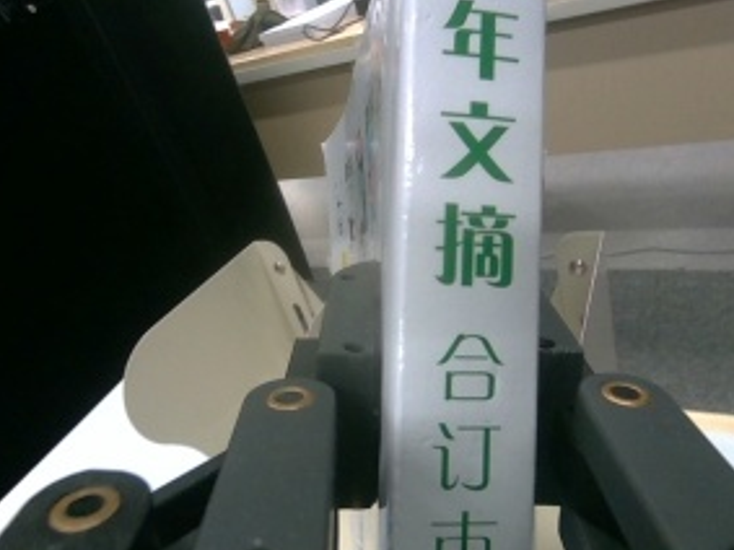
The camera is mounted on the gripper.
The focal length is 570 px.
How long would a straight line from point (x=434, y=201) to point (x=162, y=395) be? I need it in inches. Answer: ~12.3 in
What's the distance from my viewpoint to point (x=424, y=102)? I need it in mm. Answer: ~68 mm
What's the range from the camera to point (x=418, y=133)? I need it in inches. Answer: ~2.7 in
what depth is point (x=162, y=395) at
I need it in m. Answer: ~0.340 m
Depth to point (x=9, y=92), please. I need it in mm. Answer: ~1224 mm
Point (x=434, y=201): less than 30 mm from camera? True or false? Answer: False
